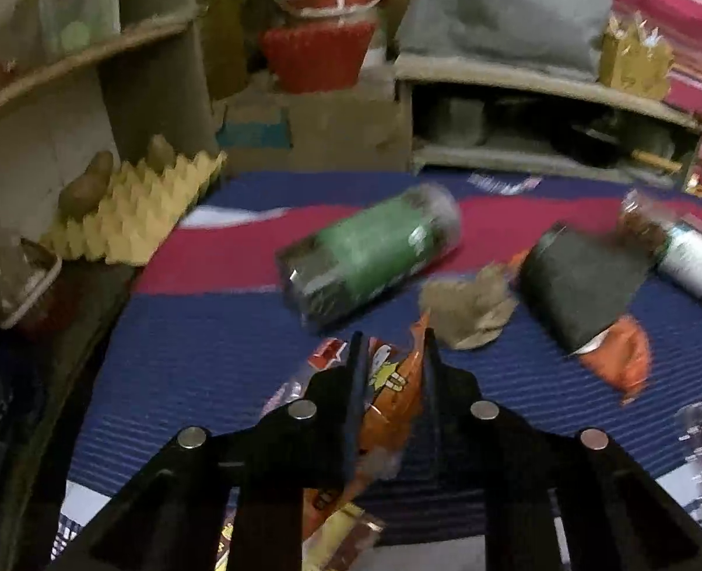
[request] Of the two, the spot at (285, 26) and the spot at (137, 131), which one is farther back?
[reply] Farther: the spot at (285, 26)
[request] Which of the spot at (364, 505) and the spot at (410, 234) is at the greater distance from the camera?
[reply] The spot at (410, 234) is farther.
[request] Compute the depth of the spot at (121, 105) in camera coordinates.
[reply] About 55.8 centimeters.
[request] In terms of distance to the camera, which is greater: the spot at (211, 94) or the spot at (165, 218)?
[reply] The more distant is the spot at (211, 94).
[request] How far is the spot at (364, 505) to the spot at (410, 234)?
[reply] I'd say 16.6 centimeters.
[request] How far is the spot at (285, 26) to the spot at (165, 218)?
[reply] The distance is about 55.8 centimeters.
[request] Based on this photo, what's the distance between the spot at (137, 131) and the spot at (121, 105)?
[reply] Close to 7.0 centimeters.
